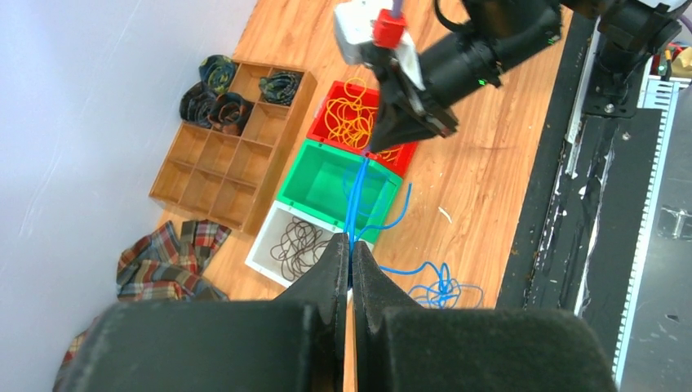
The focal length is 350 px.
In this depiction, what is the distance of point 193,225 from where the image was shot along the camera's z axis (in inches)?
28.86

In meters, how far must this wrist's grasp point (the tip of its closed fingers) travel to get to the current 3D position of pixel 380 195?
0.441

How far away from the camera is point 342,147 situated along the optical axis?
0.594m

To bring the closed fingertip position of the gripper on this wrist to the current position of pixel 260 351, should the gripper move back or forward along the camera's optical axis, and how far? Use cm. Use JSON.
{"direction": "back", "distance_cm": 11.8}

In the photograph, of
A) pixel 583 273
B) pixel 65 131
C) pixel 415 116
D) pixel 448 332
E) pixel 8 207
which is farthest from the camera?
pixel 65 131

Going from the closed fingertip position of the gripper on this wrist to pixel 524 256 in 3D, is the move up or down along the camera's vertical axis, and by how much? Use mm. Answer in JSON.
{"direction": "down", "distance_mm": 69}

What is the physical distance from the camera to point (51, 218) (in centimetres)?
59.5

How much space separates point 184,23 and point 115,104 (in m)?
0.222

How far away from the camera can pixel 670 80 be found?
1.760 feet

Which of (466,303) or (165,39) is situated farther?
(165,39)

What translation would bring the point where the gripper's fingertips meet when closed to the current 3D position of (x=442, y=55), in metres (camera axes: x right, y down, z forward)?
(0.078, -0.142, 0.150)

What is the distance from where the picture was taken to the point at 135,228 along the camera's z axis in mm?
741

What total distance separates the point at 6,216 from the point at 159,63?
0.368m

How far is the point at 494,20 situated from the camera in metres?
0.254

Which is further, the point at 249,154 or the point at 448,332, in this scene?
the point at 249,154

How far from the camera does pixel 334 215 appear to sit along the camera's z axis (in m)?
0.648

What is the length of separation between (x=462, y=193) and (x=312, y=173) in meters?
0.273

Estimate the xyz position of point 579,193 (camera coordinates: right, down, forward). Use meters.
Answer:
(0.348, -0.009, 0.534)

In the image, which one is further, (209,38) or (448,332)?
(209,38)

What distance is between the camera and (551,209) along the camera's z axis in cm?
54.3

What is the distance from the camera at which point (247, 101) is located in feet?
2.378

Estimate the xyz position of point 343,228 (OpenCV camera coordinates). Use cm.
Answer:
(-1.4, 4.5, 55.7)

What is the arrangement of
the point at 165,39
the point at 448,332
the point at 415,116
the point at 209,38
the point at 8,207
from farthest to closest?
the point at 209,38
the point at 165,39
the point at 8,207
the point at 415,116
the point at 448,332

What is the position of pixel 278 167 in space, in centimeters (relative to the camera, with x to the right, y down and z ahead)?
(-14.6, -6.3, 70.1)

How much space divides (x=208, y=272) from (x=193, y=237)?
8.0 cm

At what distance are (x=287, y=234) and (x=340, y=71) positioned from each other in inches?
14.10

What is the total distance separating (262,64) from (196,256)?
0.424 m
